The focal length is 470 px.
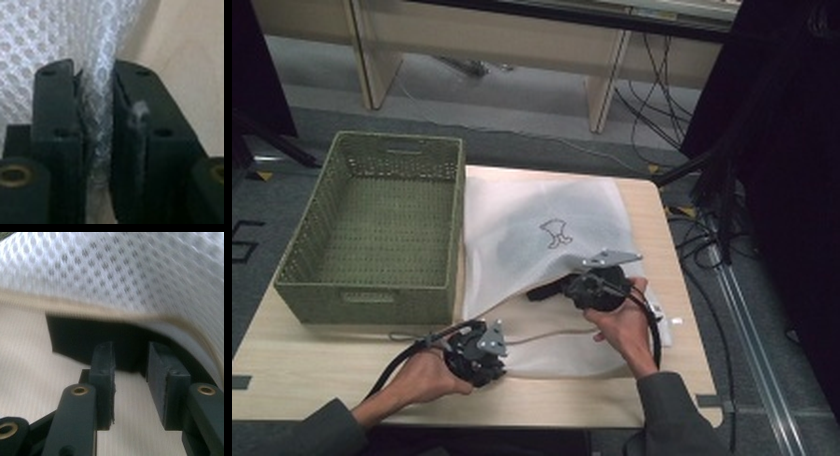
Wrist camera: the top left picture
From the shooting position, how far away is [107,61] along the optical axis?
0.314ft

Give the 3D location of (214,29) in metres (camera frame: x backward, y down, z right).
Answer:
(-0.125, -0.022, 0.026)

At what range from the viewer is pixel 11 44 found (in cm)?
10.3

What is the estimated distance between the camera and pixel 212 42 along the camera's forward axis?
125 mm

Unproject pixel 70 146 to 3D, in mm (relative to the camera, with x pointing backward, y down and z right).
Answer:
(-76, 6, -7)

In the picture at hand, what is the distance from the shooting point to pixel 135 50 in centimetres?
10.7

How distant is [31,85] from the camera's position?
10.2 cm

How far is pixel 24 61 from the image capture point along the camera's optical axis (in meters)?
0.103

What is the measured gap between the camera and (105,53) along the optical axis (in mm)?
96

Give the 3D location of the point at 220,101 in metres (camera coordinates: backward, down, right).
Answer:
(-0.121, -0.003, 0.026)

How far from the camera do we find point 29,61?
0.103m

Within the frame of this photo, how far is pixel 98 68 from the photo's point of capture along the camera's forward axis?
0.096 m
